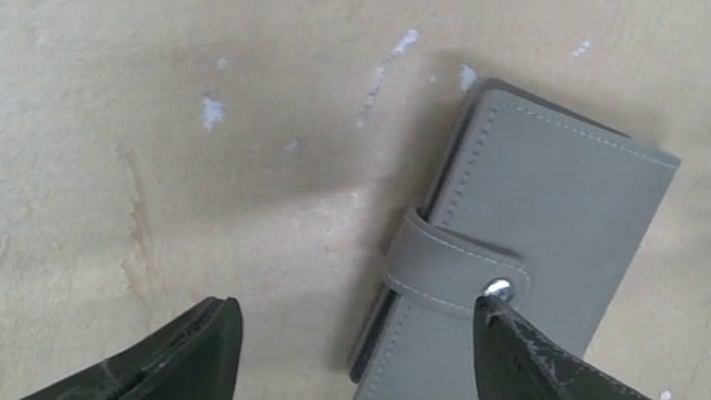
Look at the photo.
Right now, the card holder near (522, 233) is 2.4 inches from the gripper tips.
